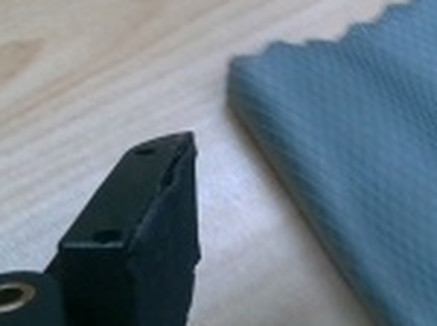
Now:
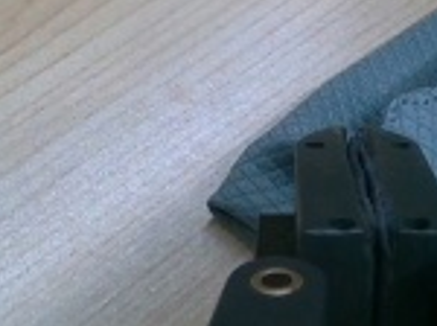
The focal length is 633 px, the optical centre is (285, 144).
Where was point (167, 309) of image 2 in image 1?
[218, 309]
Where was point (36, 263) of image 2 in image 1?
hidden
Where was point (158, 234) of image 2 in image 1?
[219, 241]
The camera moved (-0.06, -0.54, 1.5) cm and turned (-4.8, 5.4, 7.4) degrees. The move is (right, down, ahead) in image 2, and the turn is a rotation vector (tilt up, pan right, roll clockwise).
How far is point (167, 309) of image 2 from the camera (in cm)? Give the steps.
Match in image 1: (218, 309)
Lens distortion: small
With the camera's turn undone = (218, 309) rotated by (4.8, -5.4, -7.4) degrees = (177, 266)
Disparity in y = 266 - 309 = -43 px
Pixels from centre = 266 - 144 = 122 px
Depth = (focal length × move down - pixels from centre × move ahead) / disparity = (633 × (-0.54) - 122 × 1.5) / (-43) = (-341.82 - 183) / (-43) = -524.82 / (-43) = 12.2 cm
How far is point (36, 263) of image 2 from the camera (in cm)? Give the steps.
Match in image 1: hidden, so can't triangulate
Estimated depth ≈ 12.1 cm
